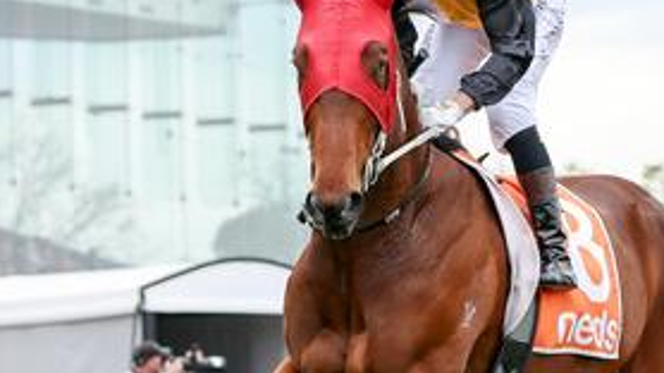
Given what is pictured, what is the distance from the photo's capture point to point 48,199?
3140 centimetres

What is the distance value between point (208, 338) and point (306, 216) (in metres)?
16.1

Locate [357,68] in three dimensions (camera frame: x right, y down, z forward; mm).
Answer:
(63, -297, 6355)

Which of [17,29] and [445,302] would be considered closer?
[445,302]

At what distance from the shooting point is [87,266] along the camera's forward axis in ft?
102

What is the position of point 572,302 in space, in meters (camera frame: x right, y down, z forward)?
(0.71, 0.34, 7.44)

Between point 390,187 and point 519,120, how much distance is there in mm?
1124

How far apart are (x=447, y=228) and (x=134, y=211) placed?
25.1 metres

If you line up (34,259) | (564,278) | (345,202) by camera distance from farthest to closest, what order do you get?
(34,259) > (564,278) > (345,202)

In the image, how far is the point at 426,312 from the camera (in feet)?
21.9

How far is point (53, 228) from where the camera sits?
31.3m

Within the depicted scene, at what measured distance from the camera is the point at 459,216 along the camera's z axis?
697 centimetres

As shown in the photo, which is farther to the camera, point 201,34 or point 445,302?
point 201,34

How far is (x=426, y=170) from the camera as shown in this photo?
688 cm

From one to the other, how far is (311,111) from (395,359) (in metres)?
0.73

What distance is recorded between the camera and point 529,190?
7619 millimetres

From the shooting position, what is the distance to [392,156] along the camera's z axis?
6607mm

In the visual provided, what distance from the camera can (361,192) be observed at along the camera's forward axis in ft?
20.4

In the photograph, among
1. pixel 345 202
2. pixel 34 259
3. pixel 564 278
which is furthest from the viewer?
pixel 34 259

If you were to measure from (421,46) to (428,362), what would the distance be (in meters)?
1.43

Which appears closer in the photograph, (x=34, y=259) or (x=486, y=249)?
(x=486, y=249)

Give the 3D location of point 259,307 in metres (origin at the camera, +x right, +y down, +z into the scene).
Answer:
(-0.64, 1.05, 22.01)

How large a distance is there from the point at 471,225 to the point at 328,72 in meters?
0.87
